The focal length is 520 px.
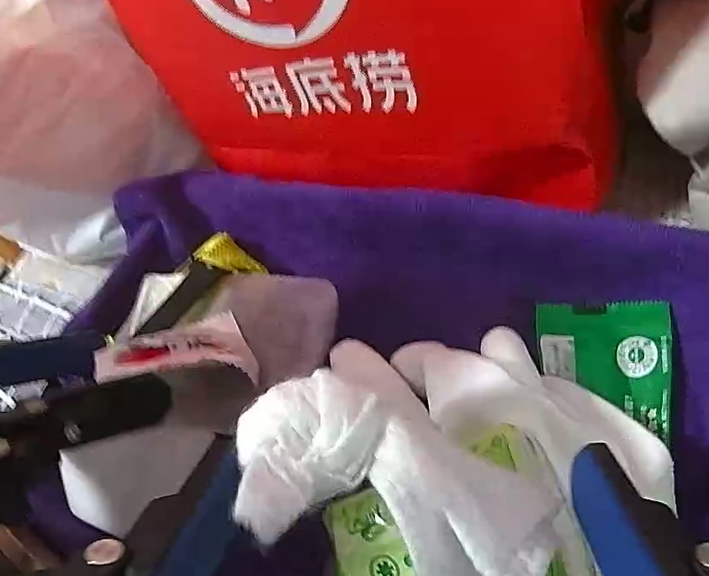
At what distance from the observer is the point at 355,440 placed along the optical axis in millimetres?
108

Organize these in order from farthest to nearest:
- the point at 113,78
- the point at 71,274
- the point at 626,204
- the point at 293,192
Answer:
the point at 71,274, the point at 113,78, the point at 293,192, the point at 626,204

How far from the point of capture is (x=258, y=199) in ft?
0.903

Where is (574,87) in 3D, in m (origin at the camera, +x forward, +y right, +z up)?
(0.162, 0.076, 0.072)

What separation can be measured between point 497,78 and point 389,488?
0.464 ft

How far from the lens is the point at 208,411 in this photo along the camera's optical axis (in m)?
0.188

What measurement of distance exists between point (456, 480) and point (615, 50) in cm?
18.0

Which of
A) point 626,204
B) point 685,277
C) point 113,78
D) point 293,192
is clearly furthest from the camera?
point 113,78

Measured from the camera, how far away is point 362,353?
0.621 feet

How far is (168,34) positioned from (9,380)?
0.576 feet

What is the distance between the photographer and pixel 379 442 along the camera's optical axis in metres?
0.109

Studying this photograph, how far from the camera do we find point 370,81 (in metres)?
0.197

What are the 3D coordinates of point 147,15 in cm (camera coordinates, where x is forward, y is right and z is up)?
(21.7, -10.5, 13.5)

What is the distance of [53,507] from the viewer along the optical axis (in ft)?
0.659

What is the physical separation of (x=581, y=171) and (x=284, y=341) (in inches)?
5.60

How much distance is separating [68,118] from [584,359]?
1.003 feet

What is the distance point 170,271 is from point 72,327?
6.7 centimetres

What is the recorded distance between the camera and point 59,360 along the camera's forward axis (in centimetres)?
20.1

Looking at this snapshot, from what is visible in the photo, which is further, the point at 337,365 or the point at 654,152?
the point at 654,152

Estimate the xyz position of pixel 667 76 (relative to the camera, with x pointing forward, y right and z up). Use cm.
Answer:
(16.2, 11.8, 8.5)

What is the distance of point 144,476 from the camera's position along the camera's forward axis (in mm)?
178

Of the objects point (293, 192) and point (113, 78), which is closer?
point (293, 192)
